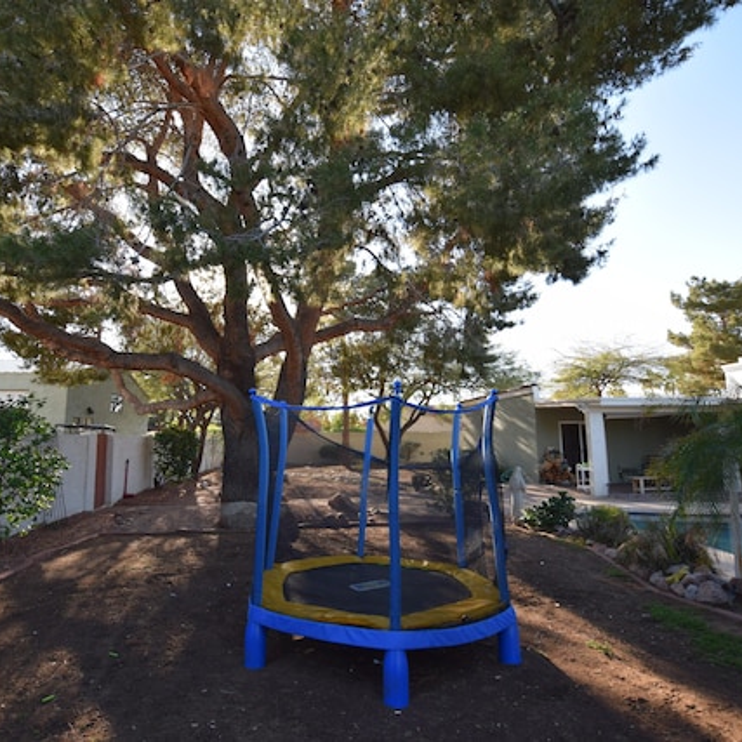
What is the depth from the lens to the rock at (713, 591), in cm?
549.6
